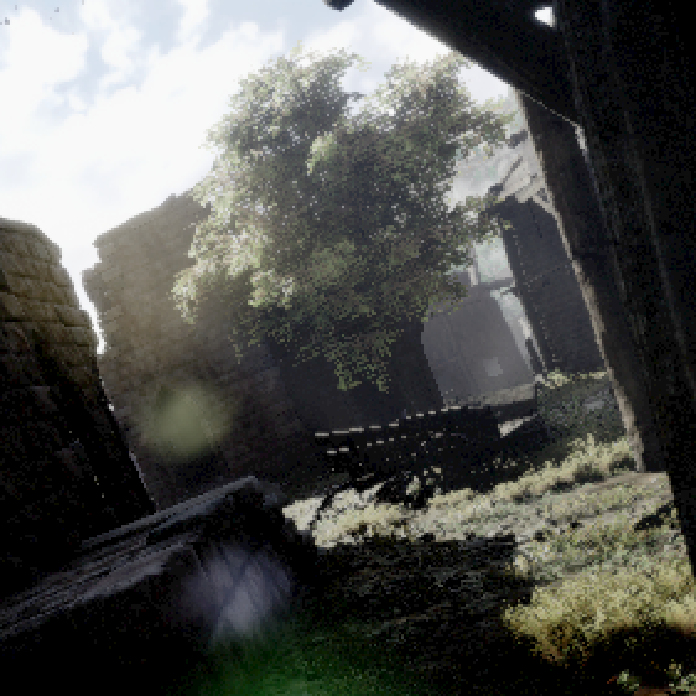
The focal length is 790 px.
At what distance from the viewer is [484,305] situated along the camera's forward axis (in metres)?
42.8

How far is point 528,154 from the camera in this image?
1157 inches

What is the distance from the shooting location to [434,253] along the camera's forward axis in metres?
21.9

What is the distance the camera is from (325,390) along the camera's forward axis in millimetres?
29350

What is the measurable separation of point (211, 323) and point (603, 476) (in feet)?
65.2

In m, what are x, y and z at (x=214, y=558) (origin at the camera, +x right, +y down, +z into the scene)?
(-0.90, 1.42, 5.14)

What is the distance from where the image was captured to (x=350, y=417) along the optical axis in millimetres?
29356

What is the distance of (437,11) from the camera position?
22.1 feet

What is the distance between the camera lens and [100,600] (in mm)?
3918

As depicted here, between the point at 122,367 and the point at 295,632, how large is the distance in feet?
76.1

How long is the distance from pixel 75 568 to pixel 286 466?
22.3m

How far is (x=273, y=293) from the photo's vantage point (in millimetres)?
18339

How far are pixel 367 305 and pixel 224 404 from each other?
353 inches

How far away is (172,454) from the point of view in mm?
28118

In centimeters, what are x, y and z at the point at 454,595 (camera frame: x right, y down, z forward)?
(80, 189, 600)

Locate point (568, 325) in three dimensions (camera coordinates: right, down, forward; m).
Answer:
(7.04, -0.46, 28.43)
